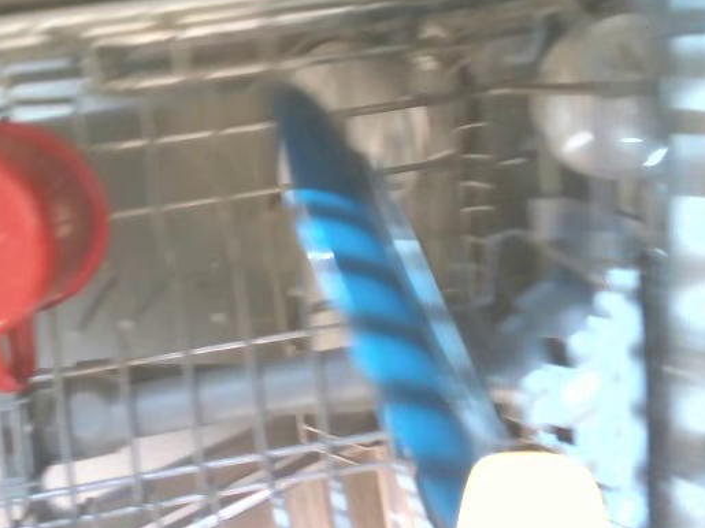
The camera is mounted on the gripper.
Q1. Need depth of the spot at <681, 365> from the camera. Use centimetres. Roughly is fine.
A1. 24 centimetres

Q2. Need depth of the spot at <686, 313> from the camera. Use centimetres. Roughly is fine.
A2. 23 centimetres

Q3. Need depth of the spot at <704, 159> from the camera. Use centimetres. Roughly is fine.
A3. 22 centimetres

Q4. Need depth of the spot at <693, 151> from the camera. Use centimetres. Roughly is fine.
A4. 22 centimetres

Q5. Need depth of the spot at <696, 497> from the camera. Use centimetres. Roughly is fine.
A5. 24 centimetres

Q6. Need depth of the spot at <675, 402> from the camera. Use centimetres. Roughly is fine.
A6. 24 centimetres

